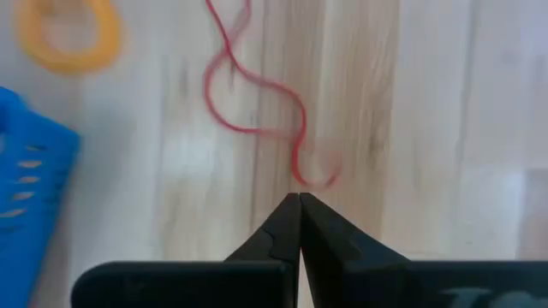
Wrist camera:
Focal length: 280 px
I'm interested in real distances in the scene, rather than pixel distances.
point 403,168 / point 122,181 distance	15.8 centimetres.
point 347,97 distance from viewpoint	15.6 centimetres.
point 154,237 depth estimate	15.1 centimetres.
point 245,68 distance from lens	15.2 centimetres.
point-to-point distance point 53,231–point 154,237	5.3 centimetres.
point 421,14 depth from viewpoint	15.8 centimetres.
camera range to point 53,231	14.7 centimetres.
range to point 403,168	16.0 centimetres.
